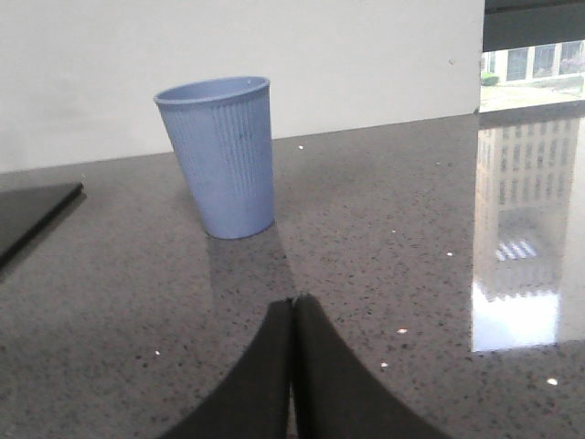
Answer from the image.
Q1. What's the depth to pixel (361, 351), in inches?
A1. Around 8.7 in

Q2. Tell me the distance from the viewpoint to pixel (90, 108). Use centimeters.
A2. Around 56.5 cm

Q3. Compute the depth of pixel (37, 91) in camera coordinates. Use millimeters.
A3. Around 552 mm

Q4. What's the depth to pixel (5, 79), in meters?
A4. Around 0.543 m

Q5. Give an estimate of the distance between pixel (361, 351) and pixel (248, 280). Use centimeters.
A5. Around 9.7 cm

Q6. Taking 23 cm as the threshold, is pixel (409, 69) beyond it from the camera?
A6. Yes

